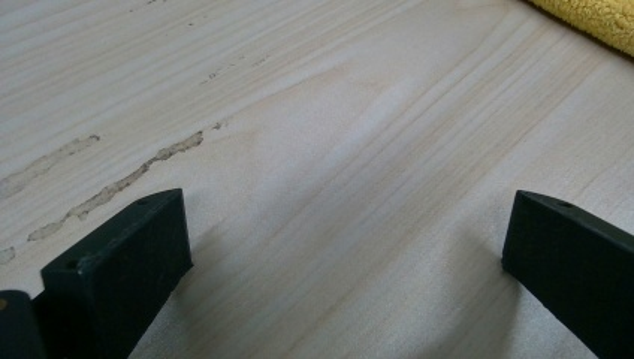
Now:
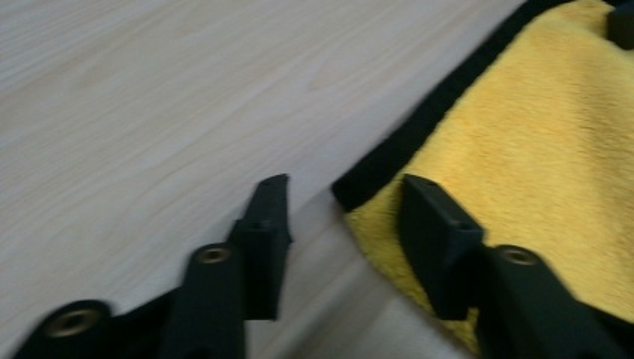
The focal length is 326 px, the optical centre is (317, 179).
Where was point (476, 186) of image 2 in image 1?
out of view
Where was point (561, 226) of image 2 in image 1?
out of view
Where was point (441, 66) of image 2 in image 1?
out of view
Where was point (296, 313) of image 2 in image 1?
out of view
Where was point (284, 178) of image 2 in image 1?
on the gripper
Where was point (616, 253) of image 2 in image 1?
out of view
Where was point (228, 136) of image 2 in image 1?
out of view
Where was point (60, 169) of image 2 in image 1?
out of view
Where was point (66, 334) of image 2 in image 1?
on the gripper
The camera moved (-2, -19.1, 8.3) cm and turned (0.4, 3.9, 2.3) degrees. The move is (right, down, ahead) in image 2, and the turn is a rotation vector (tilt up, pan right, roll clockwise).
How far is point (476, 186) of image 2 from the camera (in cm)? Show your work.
Match in image 1: out of view, so can't triangulate
Depth by eye ≈ 10.1 cm
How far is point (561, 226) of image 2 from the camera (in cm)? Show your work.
Match in image 1: out of view, so can't triangulate
Depth by eye ≈ 9.5 cm
